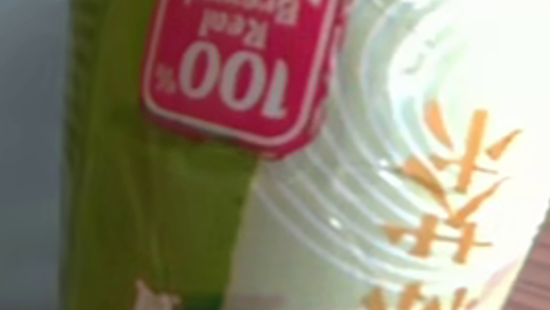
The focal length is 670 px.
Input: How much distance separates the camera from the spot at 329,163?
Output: 60 millimetres
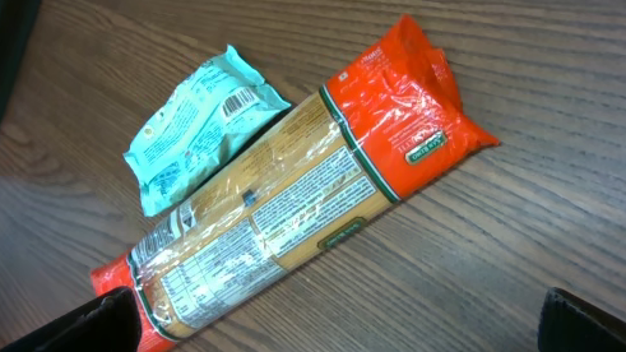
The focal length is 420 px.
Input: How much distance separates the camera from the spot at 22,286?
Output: 424 millimetres
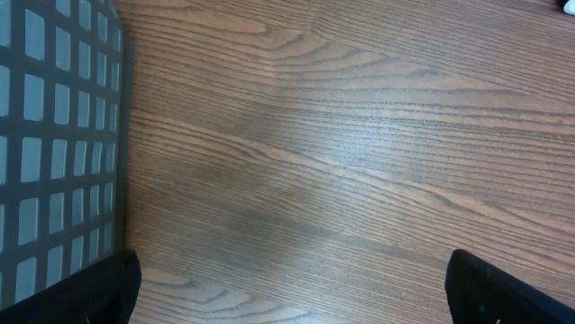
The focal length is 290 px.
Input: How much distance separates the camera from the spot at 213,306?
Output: 317 millimetres
